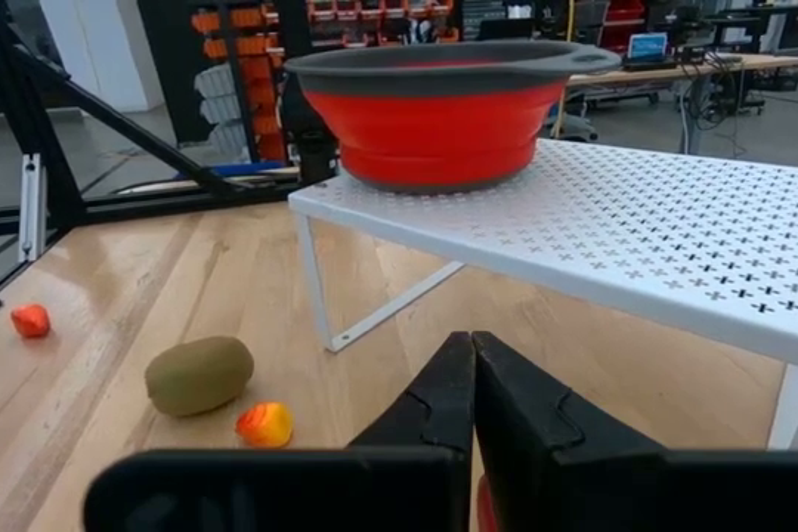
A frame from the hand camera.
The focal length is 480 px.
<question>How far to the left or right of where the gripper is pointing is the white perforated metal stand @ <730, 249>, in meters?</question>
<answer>0.132 m to the right to line up with the white perforated metal stand @ <730, 249>.</answer>
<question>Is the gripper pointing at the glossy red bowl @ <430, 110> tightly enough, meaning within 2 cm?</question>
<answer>no</answer>
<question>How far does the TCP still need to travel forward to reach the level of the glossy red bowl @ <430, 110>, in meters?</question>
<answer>0.165 m forward.</answer>
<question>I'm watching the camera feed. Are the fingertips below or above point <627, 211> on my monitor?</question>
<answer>The fingertips appear below point <627, 211> in the shot.</answer>
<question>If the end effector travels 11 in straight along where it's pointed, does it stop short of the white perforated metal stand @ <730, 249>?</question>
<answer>no</answer>
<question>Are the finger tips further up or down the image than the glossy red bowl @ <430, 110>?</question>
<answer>The finger tips are further down in the image.</answer>
